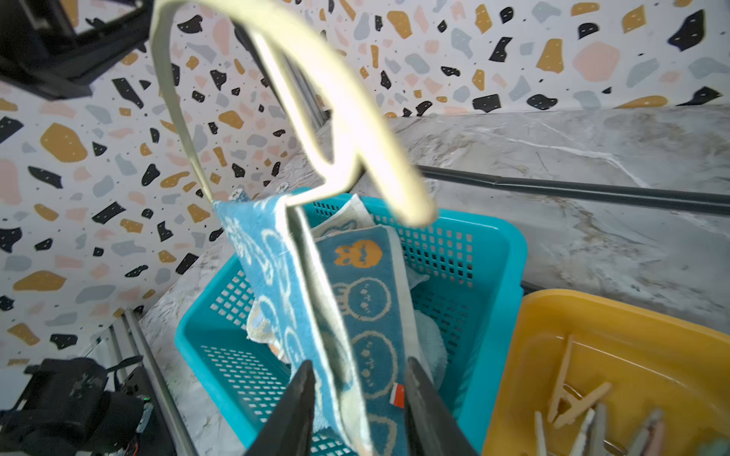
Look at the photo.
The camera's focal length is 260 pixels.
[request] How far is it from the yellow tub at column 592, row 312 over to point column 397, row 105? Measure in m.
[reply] About 0.607 m.
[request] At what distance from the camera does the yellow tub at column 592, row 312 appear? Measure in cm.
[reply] About 21.8 cm.
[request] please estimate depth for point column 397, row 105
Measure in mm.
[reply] About 688 mm.
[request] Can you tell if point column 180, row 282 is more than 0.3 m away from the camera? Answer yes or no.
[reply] Yes.
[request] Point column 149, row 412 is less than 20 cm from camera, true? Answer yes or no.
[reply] No.
